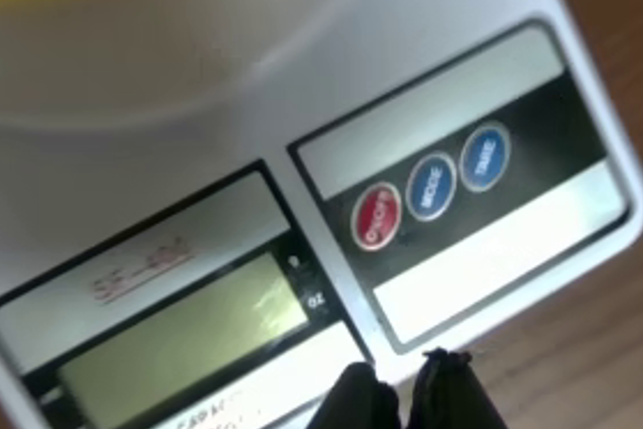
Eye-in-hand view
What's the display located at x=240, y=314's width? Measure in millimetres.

17 millimetres

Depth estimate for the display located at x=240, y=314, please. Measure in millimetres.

166 millimetres

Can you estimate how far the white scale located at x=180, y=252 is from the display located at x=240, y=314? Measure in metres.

0.019 metres

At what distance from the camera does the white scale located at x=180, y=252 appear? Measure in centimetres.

16.2 centimetres

